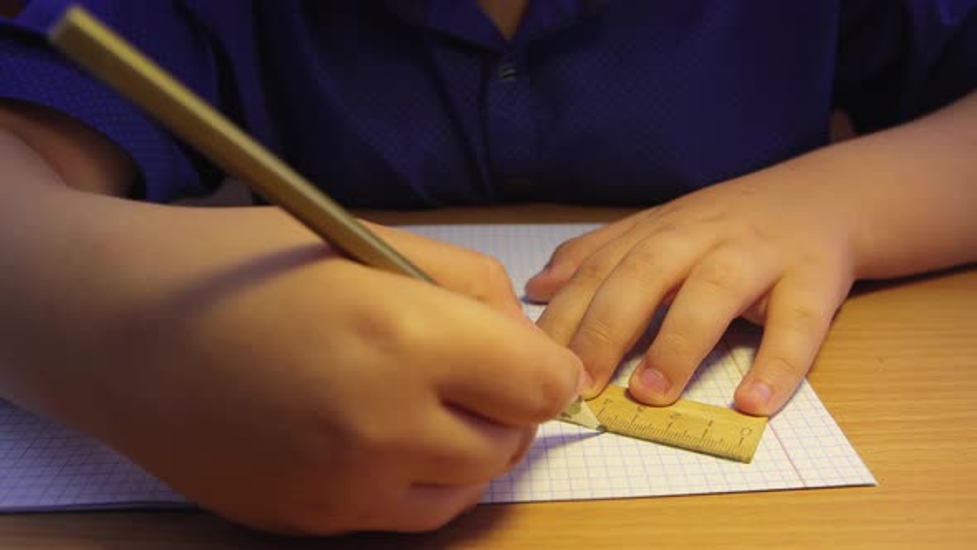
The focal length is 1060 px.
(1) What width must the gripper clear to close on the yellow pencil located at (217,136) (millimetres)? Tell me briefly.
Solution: The yellow pencil located at (217,136) measures 8 millimetres across.
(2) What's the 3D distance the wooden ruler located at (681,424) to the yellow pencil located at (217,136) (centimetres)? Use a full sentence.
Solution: The real-world distance between the wooden ruler located at (681,424) and the yellow pencil located at (217,136) is approximately 18.1 centimetres.
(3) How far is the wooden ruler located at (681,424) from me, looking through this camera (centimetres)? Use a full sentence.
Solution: Relative to the camera, the wooden ruler located at (681,424) sits at a depth of 32.6 centimetres.
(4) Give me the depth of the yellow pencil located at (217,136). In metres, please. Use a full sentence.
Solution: Seen from the camera, the yellow pencil located at (217,136) lies at a depth of 0.203 metres.
